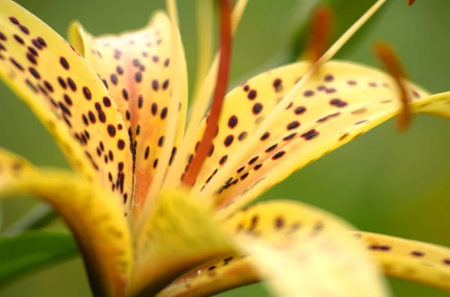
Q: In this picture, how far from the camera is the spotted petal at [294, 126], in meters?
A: 0.249 m
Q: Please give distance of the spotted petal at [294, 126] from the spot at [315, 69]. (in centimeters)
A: 1.7 cm
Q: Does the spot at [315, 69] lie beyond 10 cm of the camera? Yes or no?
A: yes
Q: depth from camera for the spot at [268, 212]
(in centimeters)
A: 20.3 cm
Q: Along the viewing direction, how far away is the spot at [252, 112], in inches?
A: 10.0 in
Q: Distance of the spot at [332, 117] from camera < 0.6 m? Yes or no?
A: yes
